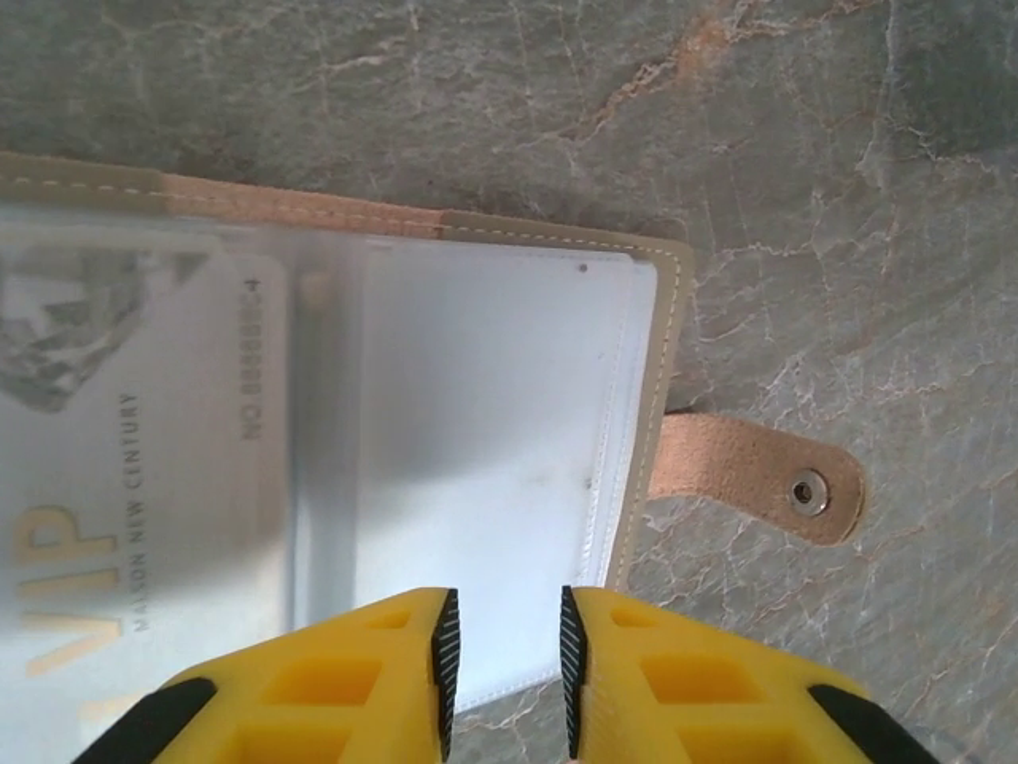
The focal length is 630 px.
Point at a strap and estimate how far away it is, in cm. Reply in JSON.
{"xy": [800, 484], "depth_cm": 13.9}
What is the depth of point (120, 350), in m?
0.085
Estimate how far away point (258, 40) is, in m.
0.093
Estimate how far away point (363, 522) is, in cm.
11.0
